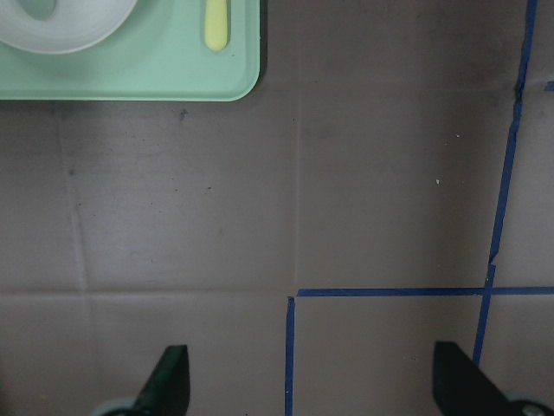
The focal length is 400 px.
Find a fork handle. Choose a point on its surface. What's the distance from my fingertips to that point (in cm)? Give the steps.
Where the fingertips would meet: at (308, 354), depth ≈ 16.0 cm
Fork handle: at (215, 27), depth ≈ 39.0 cm
Ahead = object depth - fingertip depth = 39.0 - 16.0 = 23.0 cm
Right of the fingertips ≈ -7.3 cm
Down from the fingertips ≈ -23.5 cm
Distance = √(ahead² + right² + down²) = √(23.0² + (-7.3)² + (-23.5)²) = 33.7 cm
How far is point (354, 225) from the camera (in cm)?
45.8
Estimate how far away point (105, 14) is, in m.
0.384
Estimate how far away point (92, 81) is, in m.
0.404
